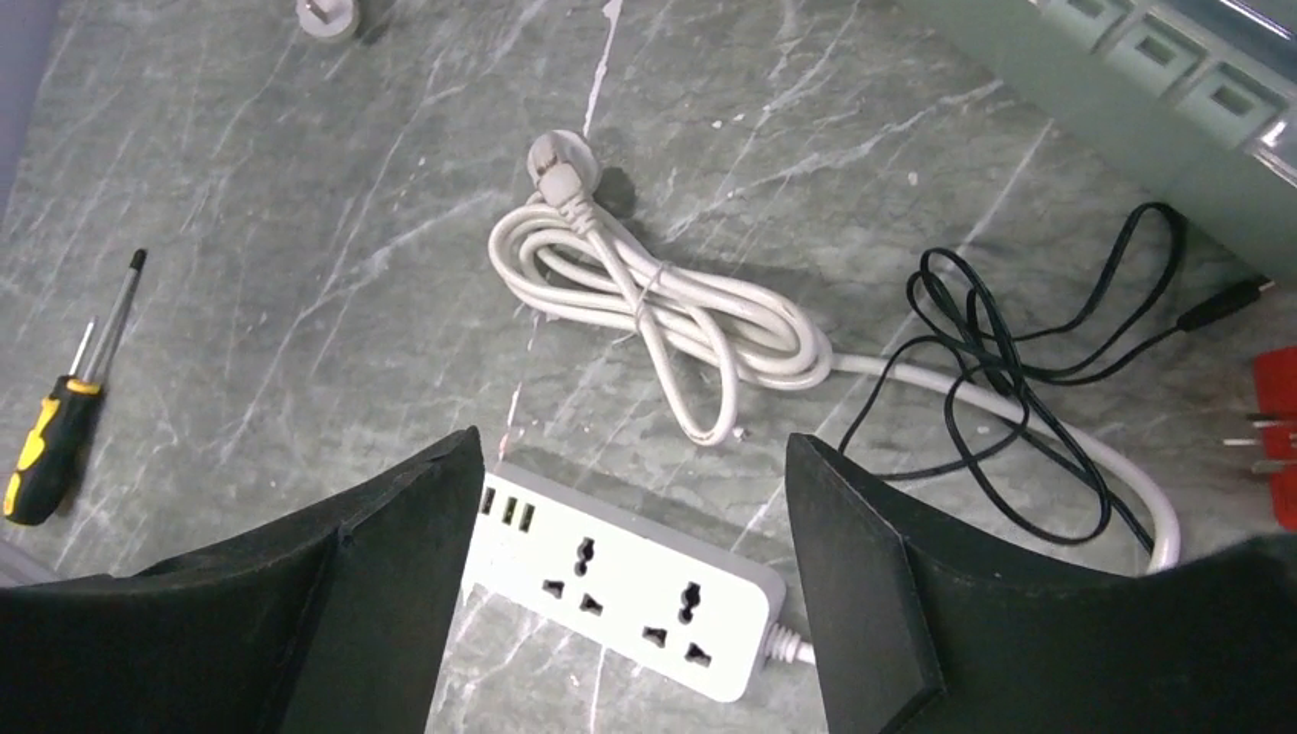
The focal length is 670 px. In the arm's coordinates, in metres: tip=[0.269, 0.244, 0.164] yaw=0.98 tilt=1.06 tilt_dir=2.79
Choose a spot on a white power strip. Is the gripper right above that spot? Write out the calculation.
White power strip: pixel (659, 595)
Going straight down, the gripper lands at: (783, 452)
Offset right in the image: about -0.045 m
Offset up in the image: about -0.058 m
Image right, in the arm's axes = (cos(yaw), sin(yaw)) = (cos(0.98), sin(0.98)) = (0.557, 0.830)
Image up, in the arm's axes = (-sin(yaw), cos(yaw)) = (-0.830, 0.557)
Move = offset right * image right + offset up * image up = -0.045 * (0.557, 0.830) + (-0.058) * (-0.830, 0.557) = (0.023, -0.070) m
New position = tip + move = (0.269, 0.244) + (0.023, -0.070) = (0.292, 0.174) m
Distance to move = sqrt(0.023^2 + (-0.070)^2) = 0.074 m
Lined up (within 0.02 m)? 0.074 >= 0.02, so no
